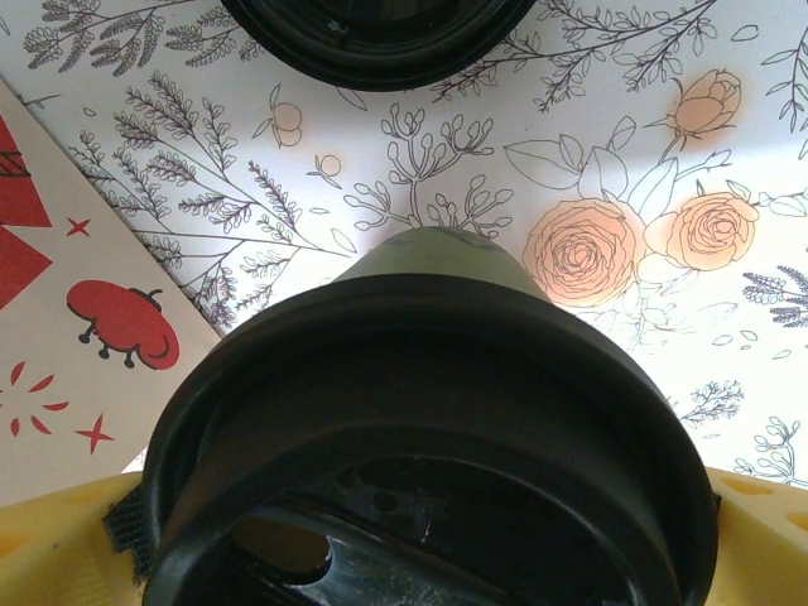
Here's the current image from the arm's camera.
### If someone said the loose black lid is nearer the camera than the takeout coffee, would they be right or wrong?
Wrong

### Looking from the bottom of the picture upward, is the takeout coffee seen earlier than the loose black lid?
Yes

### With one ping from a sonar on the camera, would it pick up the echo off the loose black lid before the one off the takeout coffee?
No

